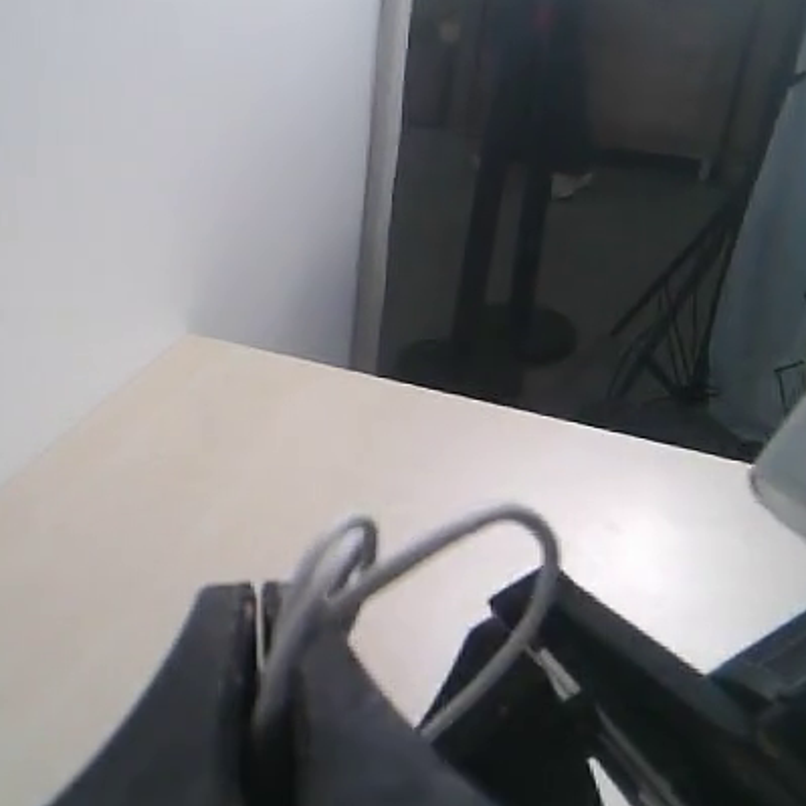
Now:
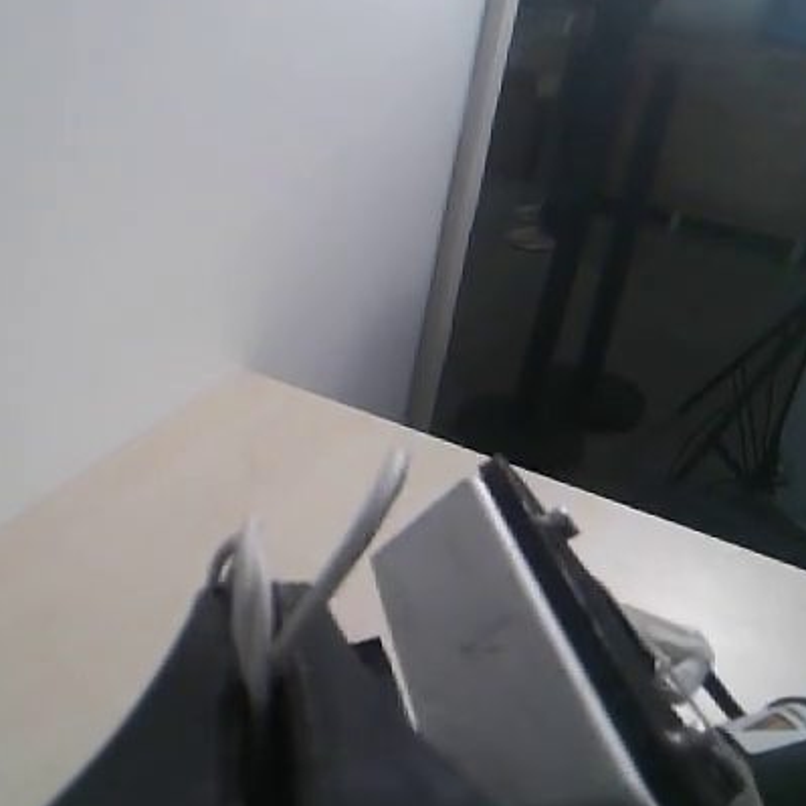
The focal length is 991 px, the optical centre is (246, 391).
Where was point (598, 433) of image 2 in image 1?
[536, 365]
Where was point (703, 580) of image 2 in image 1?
[656, 483]
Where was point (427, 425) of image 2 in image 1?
[373, 368]
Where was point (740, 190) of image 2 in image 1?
[645, 116]
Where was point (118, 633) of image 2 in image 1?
[101, 601]
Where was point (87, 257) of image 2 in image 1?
[25, 233]
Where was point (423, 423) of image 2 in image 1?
[369, 367]
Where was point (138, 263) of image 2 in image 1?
[75, 235]
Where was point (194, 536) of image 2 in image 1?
[164, 499]
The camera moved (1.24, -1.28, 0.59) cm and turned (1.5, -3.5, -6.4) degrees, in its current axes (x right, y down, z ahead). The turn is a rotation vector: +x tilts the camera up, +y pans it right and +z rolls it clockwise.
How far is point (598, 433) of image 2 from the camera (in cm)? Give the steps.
Same point in image 1: (536, 365)
Lens distortion: small
Corrected for the turn = (536, 365) rotated by (-1.5, 3.5, 6.4) degrees = (603, 427)
Shift in y = 427 - 433 = -6 px, too small to triangulate
Estimated depth ≈ 248.7 cm
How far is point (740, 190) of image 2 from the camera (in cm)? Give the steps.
Same point in image 1: (645, 116)
Lens distortion: small
Corrected for the turn = (645, 116) rotated by (-1.5, 3.5, 6.4) degrees = (742, 187)
Shift in y = 187 - 190 = -3 px, too small to triangulate
Estimated depth ≈ 332.3 cm
